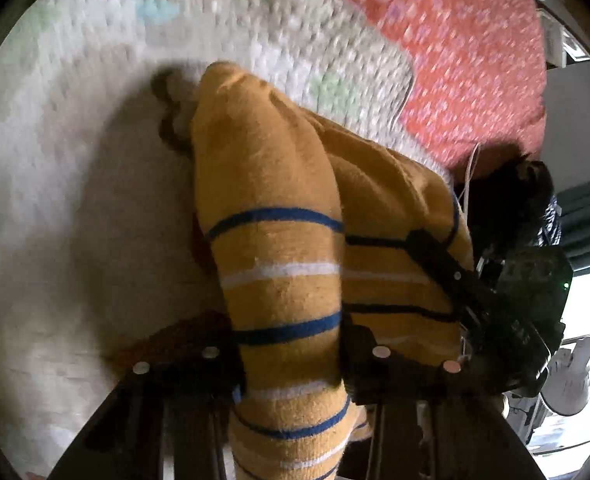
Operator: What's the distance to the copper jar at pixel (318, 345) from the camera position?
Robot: There isn't a copper jar in this view.
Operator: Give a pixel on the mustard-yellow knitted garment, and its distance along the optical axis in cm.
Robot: (275, 200), 8.7 centimetres
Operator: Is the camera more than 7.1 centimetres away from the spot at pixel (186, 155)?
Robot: yes
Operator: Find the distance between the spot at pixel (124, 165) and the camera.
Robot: Roughly 12.1 centimetres from the viewpoint.
